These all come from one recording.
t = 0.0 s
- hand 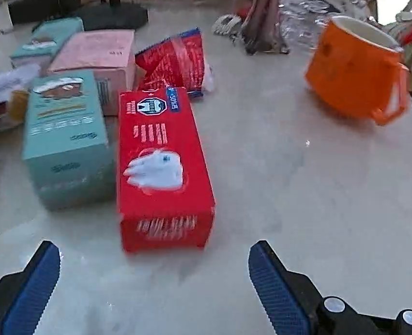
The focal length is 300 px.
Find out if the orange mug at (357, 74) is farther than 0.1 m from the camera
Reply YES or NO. YES
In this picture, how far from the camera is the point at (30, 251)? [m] 0.146 m
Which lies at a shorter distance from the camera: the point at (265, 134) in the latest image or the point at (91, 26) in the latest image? the point at (265, 134) in the latest image
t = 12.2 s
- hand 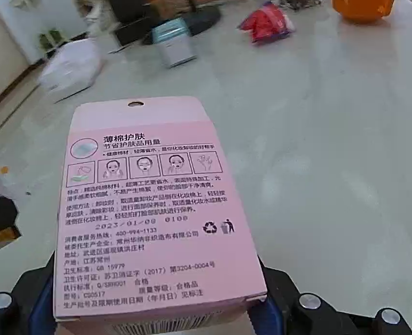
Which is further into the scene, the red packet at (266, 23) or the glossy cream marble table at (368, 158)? the red packet
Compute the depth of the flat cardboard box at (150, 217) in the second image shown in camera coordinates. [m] 0.089 m
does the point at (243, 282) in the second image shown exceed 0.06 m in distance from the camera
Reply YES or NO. YES
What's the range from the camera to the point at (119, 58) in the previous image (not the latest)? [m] 0.212 m
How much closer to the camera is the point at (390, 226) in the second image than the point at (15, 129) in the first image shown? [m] 0.055 m
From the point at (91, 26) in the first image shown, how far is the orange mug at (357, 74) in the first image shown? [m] 0.308 m
